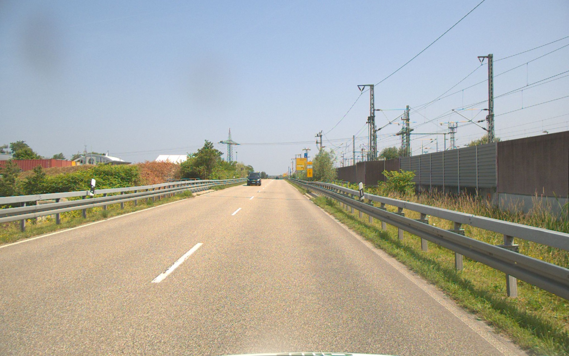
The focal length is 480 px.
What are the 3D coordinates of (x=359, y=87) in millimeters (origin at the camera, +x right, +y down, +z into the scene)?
(7292, -8737, 50042)

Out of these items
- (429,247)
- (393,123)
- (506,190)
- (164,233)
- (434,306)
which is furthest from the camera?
(393,123)

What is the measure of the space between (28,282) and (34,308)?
4.68 ft

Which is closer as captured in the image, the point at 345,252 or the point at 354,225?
the point at 345,252

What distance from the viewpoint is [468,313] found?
17.8 feet

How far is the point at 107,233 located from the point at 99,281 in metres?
5.82

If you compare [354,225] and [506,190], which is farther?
[506,190]

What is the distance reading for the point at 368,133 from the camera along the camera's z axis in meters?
50.5

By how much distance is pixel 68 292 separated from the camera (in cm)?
627

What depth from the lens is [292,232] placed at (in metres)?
13.4

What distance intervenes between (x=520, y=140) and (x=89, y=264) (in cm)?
1772

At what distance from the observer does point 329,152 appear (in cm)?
6626

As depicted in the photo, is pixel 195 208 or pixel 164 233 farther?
pixel 195 208

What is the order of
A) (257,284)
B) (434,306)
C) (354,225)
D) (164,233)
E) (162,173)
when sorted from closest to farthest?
(434,306) < (257,284) < (164,233) < (354,225) < (162,173)

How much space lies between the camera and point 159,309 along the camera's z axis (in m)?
5.48

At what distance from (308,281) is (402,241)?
183 inches

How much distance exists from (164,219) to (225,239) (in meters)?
5.76

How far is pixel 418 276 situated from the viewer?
7597mm

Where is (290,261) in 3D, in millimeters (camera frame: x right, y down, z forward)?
(34, 1520, 8837)

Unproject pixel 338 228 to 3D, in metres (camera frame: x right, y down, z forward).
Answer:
(1.47, 1.53, 14.23)

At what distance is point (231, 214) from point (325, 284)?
42.0 ft

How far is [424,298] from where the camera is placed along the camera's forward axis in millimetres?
6146

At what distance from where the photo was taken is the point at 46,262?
828cm
